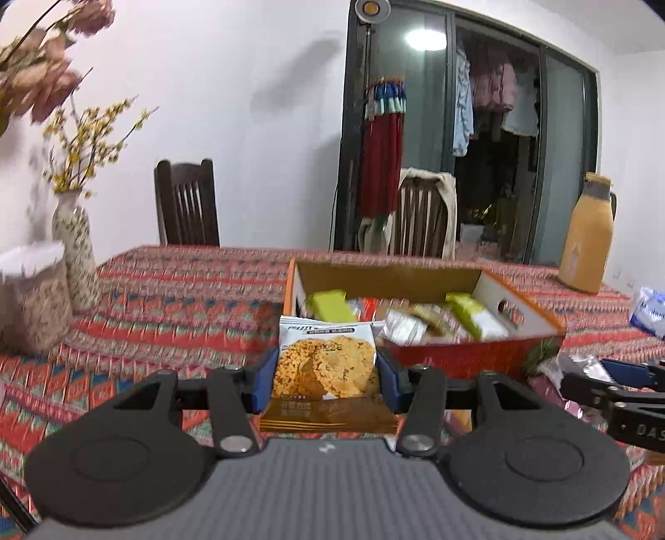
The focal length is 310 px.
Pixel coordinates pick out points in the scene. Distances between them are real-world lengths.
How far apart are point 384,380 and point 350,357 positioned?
0.025 m

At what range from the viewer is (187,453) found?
0.169 feet

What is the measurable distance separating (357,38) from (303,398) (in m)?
2.118

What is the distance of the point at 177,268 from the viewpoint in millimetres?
589

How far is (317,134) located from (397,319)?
67.12 inches

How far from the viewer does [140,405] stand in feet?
0.247

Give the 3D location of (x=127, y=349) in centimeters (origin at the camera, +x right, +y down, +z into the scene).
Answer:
(-24.5, 8.9, 31.5)

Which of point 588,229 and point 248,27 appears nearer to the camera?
point 588,229

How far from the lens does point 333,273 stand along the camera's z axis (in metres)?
0.473

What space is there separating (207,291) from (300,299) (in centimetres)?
18.4

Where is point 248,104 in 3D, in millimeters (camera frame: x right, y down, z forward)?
(-486, -1047, 1633)

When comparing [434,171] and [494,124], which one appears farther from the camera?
[494,124]

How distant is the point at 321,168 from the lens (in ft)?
6.199

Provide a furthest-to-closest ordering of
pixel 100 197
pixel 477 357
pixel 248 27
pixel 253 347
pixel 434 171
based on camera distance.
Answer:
pixel 434 171 → pixel 248 27 → pixel 100 197 → pixel 253 347 → pixel 477 357

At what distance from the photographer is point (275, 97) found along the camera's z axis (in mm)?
1693

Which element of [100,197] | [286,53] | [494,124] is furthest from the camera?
[494,124]

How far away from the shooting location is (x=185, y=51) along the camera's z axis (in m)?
0.752

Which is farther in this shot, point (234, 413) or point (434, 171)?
point (434, 171)

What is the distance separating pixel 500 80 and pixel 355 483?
10.476ft

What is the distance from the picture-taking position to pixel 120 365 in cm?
28.7

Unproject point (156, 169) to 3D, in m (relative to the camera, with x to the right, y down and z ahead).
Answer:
(-0.502, -0.314, 0.771)

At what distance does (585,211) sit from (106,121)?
0.991 meters

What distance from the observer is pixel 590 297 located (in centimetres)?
57.5
